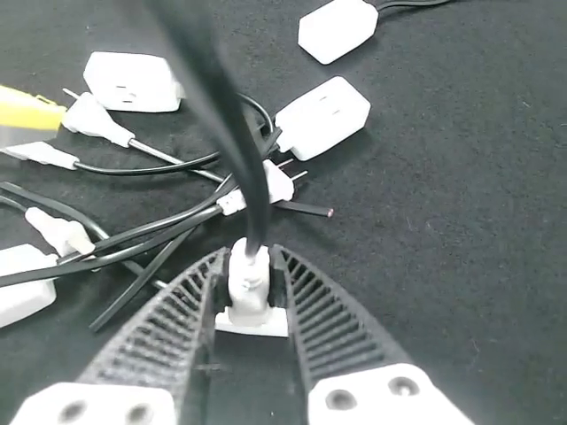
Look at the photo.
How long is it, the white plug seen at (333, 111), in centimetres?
Roughly 5.4cm
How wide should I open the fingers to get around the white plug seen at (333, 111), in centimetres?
Roughly 3.3cm
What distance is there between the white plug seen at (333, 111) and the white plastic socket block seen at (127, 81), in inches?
Roughly 4.6in
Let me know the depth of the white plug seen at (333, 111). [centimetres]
Roughly 22.2cm
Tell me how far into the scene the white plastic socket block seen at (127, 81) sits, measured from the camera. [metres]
Roughly 0.226m
